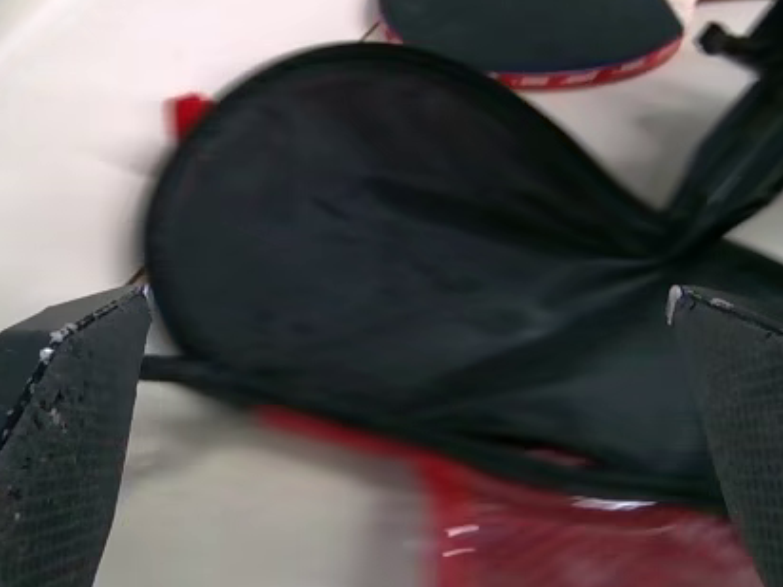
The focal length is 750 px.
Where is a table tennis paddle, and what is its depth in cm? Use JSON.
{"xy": [546, 4], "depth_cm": 39.0}
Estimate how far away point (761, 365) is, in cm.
8.0
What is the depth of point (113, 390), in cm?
8.6
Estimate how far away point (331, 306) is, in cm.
27.0
